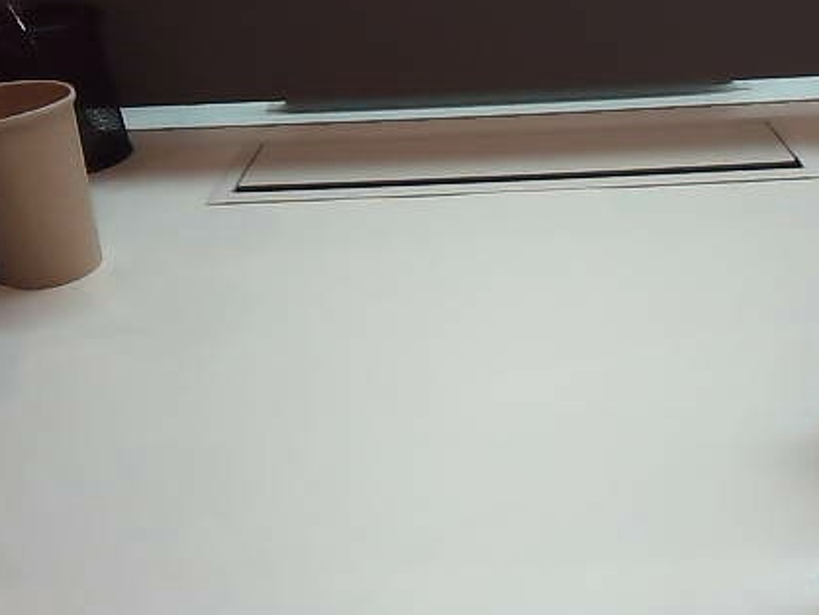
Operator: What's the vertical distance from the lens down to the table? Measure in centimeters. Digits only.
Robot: 21.8
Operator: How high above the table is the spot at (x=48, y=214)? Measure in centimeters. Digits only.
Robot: 4.0
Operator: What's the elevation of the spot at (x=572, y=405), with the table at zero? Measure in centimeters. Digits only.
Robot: 0.0
